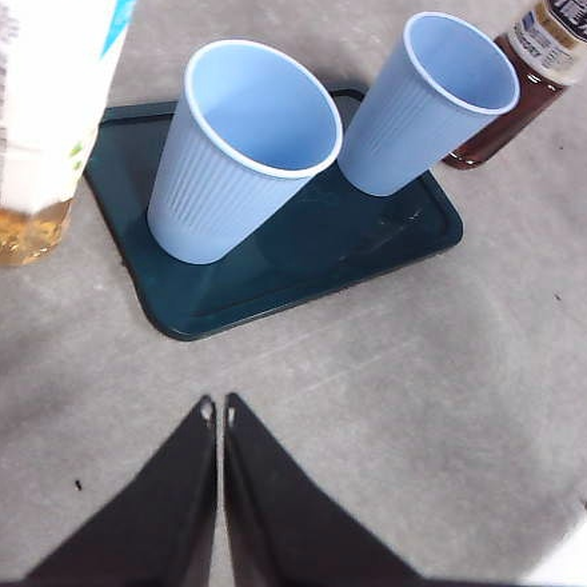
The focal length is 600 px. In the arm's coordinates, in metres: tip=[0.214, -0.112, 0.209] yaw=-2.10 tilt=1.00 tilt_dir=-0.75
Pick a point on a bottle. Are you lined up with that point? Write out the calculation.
Bottle: at (579, 19)
Where the gripper would land if it went straight down: (89, 568)
Gap right in the image ~ 0.255 m
Gap up in the image ~ 0.309 m
Image right, in the arm's axes = (cos(yaw), sin(yaw)) = (cos(-2.10), sin(-2.10)) = (-0.505, -0.863)
Image up, in the arm's axes = (-sin(yaw), cos(yaw)) = (0.863, -0.505)
Move = gap right * image right + gap up * image up = 0.255 * (-0.505, -0.863) + 0.309 * (0.863, -0.505) = (0.138, -0.376) m
Target = tip + move = (0.214, -0.112) + (0.138, -0.376) = (0.352, -0.488) m
Length of the move = sqrt(0.138**2 + (-0.376)**2) = 0.401 m
Lined up (within 0.02 m)? 0.401 >= 0.02, so no
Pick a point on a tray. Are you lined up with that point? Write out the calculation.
Tray: at (336, 236)
Where the gripper would land if it went straight down: (89, 568)
Gap right in the image ~ 0.146 m
Gap up in the image ~ 0.216 m
Image right, in the arm's axes = (cos(yaw), sin(yaw)) = (cos(-2.10), sin(-2.10)) = (-0.505, -0.863)
Image up, in the arm's axes = (-sin(yaw), cos(yaw)) = (0.863, -0.505)
Move = gap right * image right + gap up * image up = 0.146 * (-0.505, -0.863) + 0.216 * (0.863, -0.505) = (0.113, -0.235) m
Target = tip + move = (0.214, -0.112) + (0.113, -0.235) = (0.327, -0.347) m
Length of the move = sqrt(0.113**2 + (-0.235)**2) = 0.261 m
Lined up (within 0.02 m)? 0.261 >= 0.02, so no
